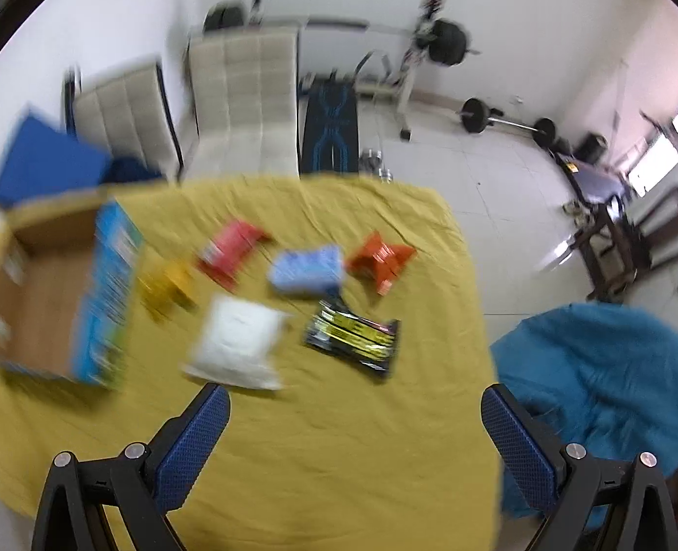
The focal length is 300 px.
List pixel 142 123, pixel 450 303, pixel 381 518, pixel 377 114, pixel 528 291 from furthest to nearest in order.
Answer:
pixel 377 114
pixel 528 291
pixel 142 123
pixel 450 303
pixel 381 518

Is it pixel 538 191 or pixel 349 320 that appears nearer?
pixel 349 320

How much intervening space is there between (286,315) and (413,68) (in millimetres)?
1897

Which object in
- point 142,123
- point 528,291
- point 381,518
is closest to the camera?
point 381,518

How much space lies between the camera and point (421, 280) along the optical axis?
45.6 centimetres

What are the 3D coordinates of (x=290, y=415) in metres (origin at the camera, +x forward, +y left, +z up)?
(0.351, 0.064, -0.177)

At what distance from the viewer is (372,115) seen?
185.7 cm

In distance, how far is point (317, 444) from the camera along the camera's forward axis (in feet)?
1.104

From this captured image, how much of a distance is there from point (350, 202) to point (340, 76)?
188.5 cm

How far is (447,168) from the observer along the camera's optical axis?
1648 mm

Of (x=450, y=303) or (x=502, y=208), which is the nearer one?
(x=450, y=303)

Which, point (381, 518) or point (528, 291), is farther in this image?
point (528, 291)

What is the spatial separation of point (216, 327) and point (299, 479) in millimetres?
220

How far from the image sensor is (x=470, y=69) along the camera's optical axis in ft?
5.420

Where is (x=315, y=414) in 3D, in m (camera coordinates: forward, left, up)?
(0.354, 0.032, -0.176)

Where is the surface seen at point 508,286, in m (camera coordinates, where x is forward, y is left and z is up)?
(1.289, -0.813, -0.043)

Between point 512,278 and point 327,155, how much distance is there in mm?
1107

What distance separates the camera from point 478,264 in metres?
1.329

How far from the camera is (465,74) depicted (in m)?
1.707

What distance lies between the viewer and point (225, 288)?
1.394 feet

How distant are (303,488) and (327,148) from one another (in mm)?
1469

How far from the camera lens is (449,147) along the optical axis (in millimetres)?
1756

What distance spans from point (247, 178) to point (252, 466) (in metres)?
0.476
